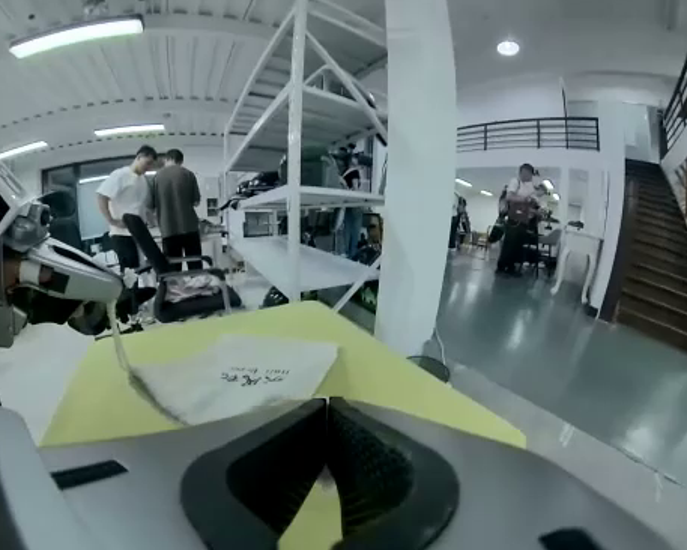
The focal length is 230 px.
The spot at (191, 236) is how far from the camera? Around 1.71 meters.
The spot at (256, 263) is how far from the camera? Around 1.43 meters.
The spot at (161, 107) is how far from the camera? Around 2.53 meters.
